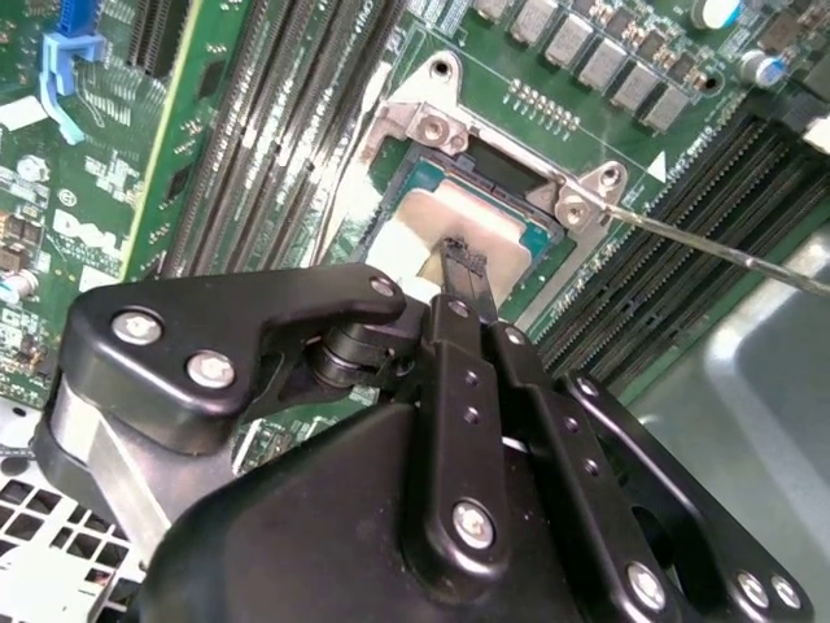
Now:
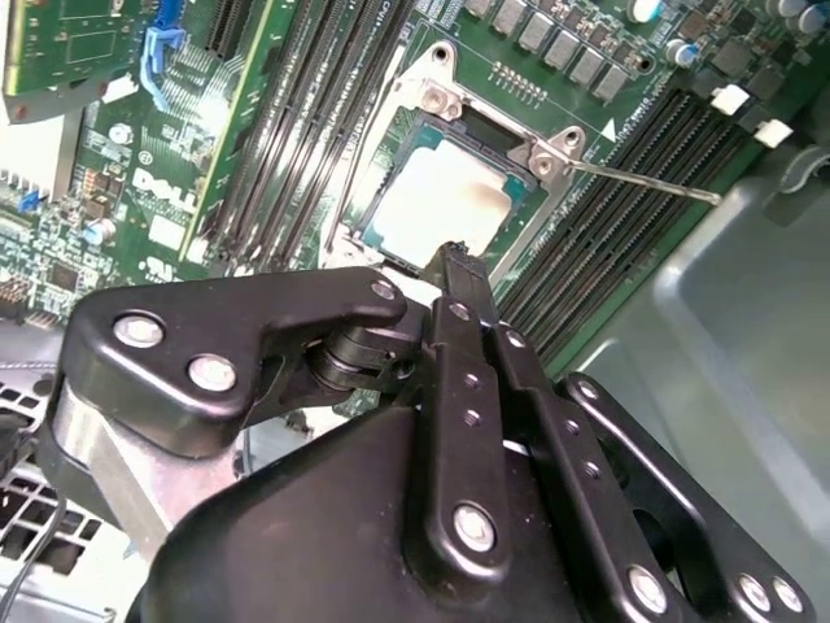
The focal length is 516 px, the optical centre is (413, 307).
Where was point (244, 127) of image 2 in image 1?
[183, 166]
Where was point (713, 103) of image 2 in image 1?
[807, 137]
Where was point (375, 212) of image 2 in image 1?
hidden
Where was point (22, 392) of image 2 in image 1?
out of view
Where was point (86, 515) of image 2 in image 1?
[12, 619]
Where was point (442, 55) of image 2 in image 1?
[443, 70]
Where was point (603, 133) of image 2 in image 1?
[650, 170]
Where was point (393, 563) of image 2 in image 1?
on the gripper
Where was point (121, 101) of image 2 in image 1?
[29, 129]
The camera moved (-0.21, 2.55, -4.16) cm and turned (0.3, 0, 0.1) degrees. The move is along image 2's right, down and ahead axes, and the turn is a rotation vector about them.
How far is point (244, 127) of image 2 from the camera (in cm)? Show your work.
In image 1: (183, 166)
Lens distortion: small
Without the rotation = (183, 166) rotated by (-0.3, 0, -0.1) degrees = (183, 169)
Disparity in x = 183 − 244 = -61 px
Pixels from centre = 183 − 413 = -230 px
Depth = (focal length × move right − pixels from centre × move ahead) / disparity = (516 × (-0.21) − (-230) × (-4.16)) / (-61) = (-108.36 − 956.8) / (-61) = -1065.16 / (-61) = 17.5 cm
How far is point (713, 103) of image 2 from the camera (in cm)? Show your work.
In image 1: (807, 137)
Lens distortion: small
Without the rotation = (807, 137) rotated by (-0.3, 0, -0.1) degrees = (806, 139)
Disparity in x = 806 − 713 = 93 px
Pixels from centre = 806 − 413 = 393 px
Depth = (focal length × move right − pixels from centre × move ahead) / disparity = (516 × (-0.21) − 393 × (-4.16)) / 93 = (-108.36 − (-1634.88)) / 93 = 1526.52 / 93 = 16.4 cm
